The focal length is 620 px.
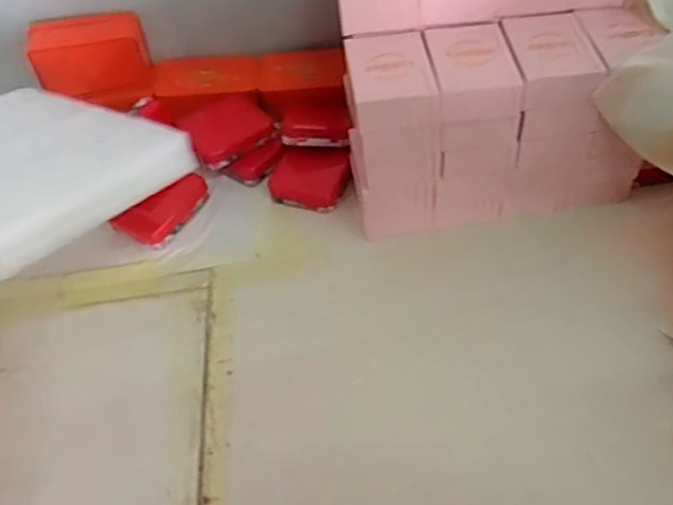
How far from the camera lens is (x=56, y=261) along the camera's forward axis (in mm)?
616

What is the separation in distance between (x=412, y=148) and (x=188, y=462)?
299 mm

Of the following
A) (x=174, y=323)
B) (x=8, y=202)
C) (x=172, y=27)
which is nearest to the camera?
(x=8, y=202)

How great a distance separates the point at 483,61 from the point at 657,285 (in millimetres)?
247

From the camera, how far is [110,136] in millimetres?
491

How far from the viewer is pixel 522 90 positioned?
46.7 cm

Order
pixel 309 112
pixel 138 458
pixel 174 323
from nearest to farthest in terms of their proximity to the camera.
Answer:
1. pixel 138 458
2. pixel 174 323
3. pixel 309 112

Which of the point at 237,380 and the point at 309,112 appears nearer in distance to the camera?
the point at 237,380

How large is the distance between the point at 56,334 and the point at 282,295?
196 millimetres

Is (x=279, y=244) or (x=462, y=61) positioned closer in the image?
(x=462, y=61)

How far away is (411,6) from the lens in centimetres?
50.3

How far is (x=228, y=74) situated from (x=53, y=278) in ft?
0.93

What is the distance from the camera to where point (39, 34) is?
642 millimetres

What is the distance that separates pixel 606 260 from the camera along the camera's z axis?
557 mm

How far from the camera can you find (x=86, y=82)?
655mm

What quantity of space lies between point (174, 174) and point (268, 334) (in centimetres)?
15.5

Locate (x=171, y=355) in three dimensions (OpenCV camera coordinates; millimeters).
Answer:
(-137, 84, 541)

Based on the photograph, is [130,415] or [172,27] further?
[172,27]

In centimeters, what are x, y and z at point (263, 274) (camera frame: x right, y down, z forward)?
(-6.5, 1.8, 57.6)

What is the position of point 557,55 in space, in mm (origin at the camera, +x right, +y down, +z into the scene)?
(183, -164, 485)

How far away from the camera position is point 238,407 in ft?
1.65

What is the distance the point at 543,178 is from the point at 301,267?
0.24 metres

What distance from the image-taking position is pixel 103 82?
2.164 ft
